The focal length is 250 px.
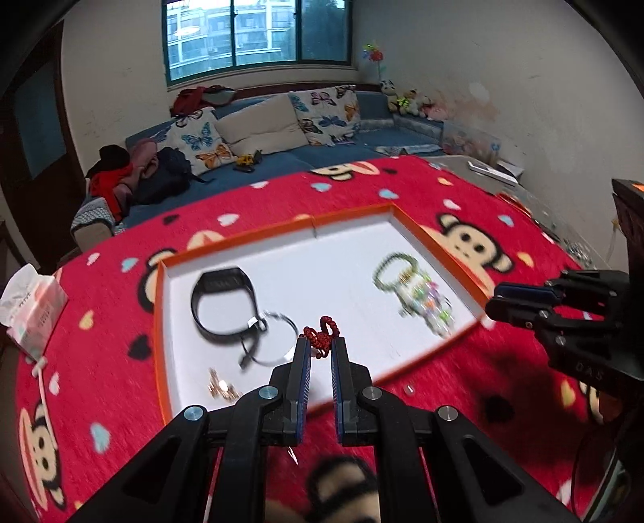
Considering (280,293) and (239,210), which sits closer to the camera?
(280,293)

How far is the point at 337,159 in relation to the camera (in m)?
1.51

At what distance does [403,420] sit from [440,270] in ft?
0.89

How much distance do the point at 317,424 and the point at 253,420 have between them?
5.52 inches

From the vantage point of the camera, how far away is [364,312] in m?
0.26

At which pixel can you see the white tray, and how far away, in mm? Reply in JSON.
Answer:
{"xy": [322, 262], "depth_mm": 309}

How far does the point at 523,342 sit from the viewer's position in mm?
225

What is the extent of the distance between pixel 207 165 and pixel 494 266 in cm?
172.9

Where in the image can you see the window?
(257, 34)

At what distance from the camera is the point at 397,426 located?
0.06m

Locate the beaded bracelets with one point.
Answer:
(414,291)

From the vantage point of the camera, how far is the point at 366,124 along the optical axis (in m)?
2.10

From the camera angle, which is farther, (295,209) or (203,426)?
(295,209)

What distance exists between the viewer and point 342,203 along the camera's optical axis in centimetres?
40.8

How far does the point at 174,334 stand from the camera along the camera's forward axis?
0.751 ft

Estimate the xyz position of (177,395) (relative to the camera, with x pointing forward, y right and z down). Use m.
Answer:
(0.184, -0.135, 0.108)

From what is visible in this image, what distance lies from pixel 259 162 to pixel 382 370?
5.330ft

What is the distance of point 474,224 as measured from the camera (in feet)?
1.25

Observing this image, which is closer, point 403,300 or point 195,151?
point 403,300

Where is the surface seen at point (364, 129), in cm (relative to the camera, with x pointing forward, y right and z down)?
(211.2, 42.0, -149.7)
